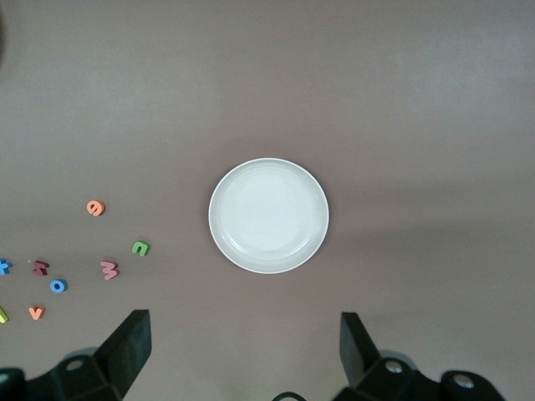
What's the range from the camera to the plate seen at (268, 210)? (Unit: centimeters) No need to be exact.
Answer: 55 centimeters
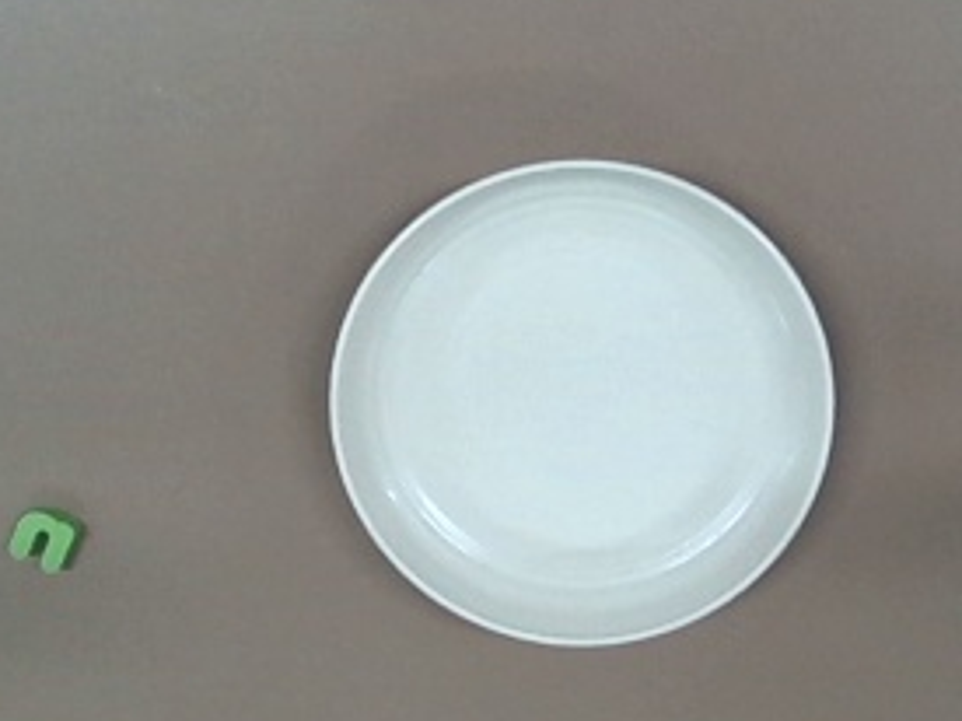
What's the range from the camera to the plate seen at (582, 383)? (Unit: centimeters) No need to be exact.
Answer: 55 centimeters
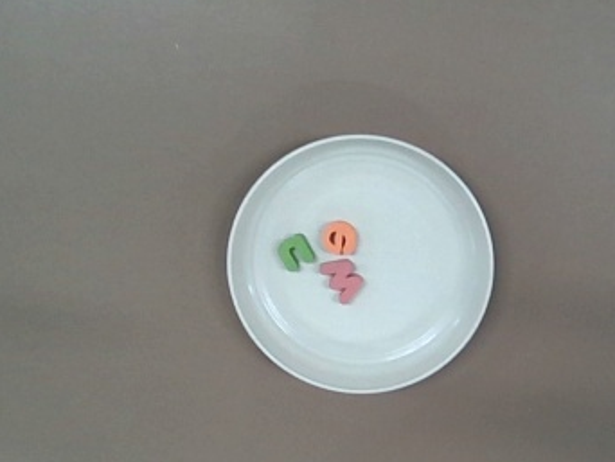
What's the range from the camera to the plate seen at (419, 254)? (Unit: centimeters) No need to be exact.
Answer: 54 centimeters
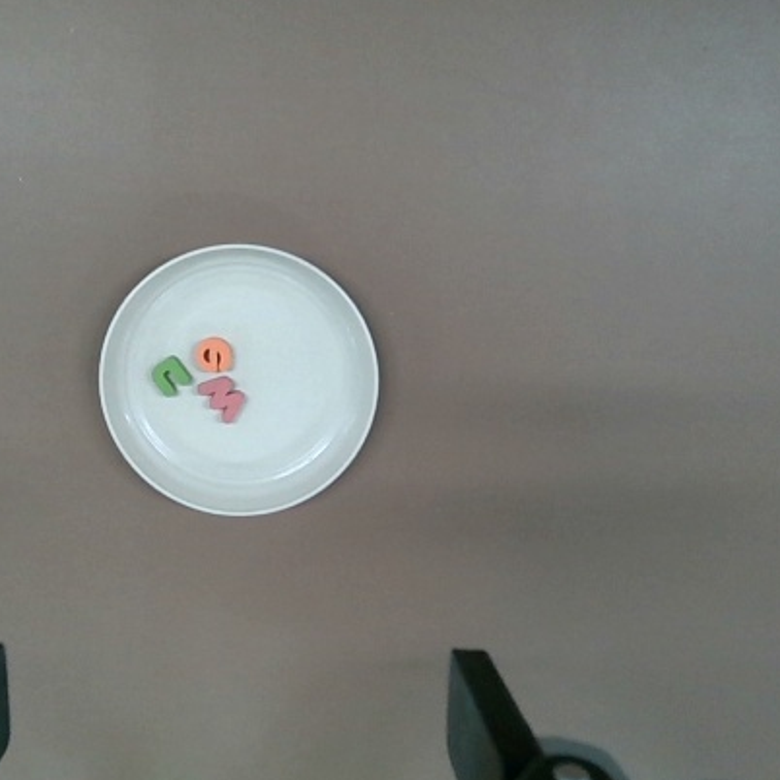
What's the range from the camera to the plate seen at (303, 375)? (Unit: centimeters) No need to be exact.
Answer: 56 centimeters
